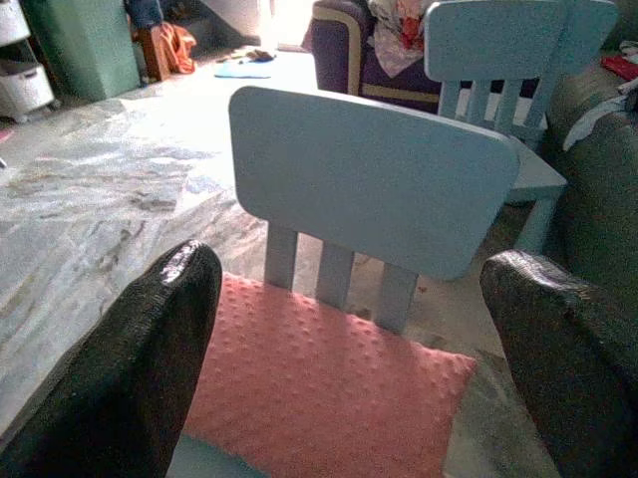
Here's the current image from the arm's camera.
Let me check the distance from pixel x=465, y=376 to pixel x=108, y=273. Answer in centimeters. Answer in a sentence.
That's roughly 103.6 centimeters.

please estimate depth for pixel x=598, y=329
Answer in centimeters. Tell me briefly.
6.6 centimeters.

Checking: how far is pixel x=218, y=338 from pixel x=270, y=241 in centimeters? Answer in a sentence.
That's roughly 16.3 centimeters.

Is pixel x=270, y=241 or pixel x=200, y=433 the nearer one? Tell me briefly.
pixel x=200, y=433

Depth check: is pixel x=465, y=376 in front of pixel x=108, y=273 from the camera's point of view? Yes or no?
Yes

Does the camera see pixel x=218, y=338 from a shorter distance than pixel x=569, y=438? Yes or no?
No

